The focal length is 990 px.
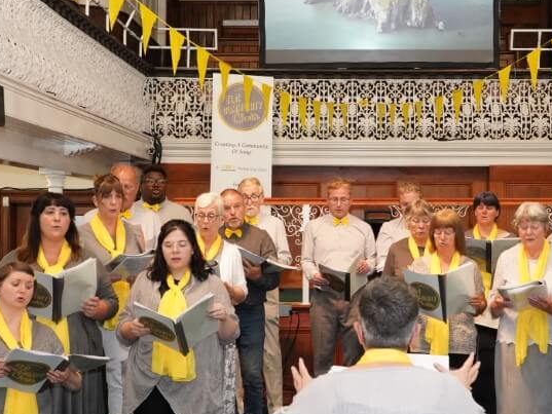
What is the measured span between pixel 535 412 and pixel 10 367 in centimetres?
257

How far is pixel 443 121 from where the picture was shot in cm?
1109

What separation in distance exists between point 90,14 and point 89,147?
1.72 meters

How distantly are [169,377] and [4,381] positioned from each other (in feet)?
2.65

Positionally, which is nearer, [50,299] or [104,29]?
[50,299]

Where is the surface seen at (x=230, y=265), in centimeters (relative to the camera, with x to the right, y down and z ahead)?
(-24, 31, 525)

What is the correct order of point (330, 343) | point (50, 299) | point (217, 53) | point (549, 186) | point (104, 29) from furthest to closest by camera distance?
point (217, 53), point (549, 186), point (104, 29), point (330, 343), point (50, 299)

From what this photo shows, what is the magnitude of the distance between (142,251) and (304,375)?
3303mm

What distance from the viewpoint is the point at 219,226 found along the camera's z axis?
5.50m

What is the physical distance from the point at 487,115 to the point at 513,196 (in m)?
0.96

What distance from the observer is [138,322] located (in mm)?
4532

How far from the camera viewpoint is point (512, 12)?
49.6 ft

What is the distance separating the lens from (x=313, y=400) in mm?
2338

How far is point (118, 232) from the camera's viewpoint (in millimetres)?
5595

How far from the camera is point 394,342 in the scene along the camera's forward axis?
94.4 inches

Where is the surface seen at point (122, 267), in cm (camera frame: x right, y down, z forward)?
(-80, 32, 531)

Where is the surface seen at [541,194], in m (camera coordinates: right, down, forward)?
(2.99, -0.14, 11.01)

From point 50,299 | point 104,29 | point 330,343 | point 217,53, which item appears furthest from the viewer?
point 217,53

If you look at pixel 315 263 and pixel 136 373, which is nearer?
pixel 136 373

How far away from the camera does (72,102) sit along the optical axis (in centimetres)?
769

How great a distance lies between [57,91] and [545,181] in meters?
5.91

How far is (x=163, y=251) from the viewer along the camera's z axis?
4.66m

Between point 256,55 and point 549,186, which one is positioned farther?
point 256,55
